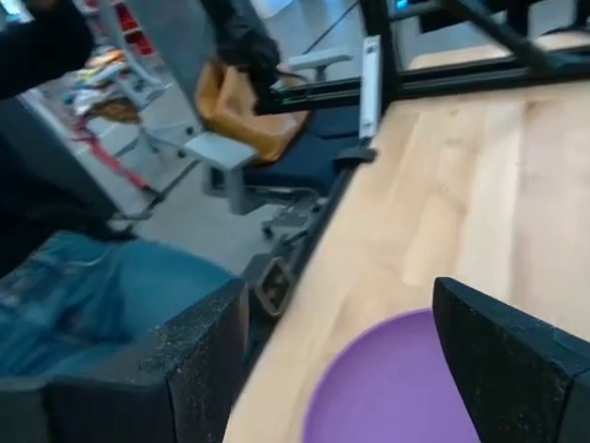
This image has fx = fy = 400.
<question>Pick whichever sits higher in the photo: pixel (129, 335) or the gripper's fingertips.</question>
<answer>The gripper's fingertips</answer>
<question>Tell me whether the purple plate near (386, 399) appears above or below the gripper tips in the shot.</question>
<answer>Below</answer>
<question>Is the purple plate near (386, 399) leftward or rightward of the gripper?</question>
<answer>Right</answer>
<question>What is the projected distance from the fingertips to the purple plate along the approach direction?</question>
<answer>13.2 cm</answer>
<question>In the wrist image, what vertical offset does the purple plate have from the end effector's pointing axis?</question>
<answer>Down: 16.6 cm</answer>
